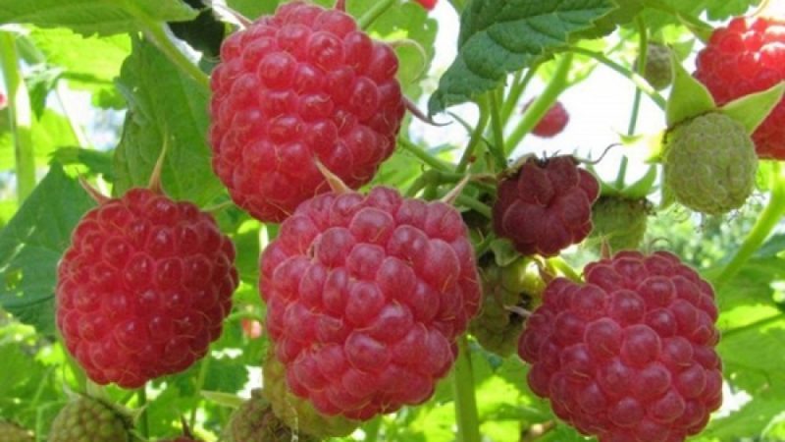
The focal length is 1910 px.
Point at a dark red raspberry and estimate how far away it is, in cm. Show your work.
Location: (368, 300)
Opposite edges: (327, 414), (405, 199)
Apparent size = √((405 − 327)² + (414 − 199)²) = 229 px
True size ≈ 2.4 cm
Distance = focal length × true size ÷ apparent size = 1910 × 2.4 ÷ 229 = 20.0 cm
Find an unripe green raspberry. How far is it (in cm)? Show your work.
Location: (709, 164)
Opposite edges: (699, 117), (721, 213)
Apparent size = √((721 − 699)² + (213 − 117)²) = 98 px
True size ≈ 1.2 cm
Distance = focal length × true size ÷ apparent size = 1910 × 1.2 ÷ 98 = 23.4 cm
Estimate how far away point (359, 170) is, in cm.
21.0
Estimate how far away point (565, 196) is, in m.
0.229
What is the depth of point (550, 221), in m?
0.227
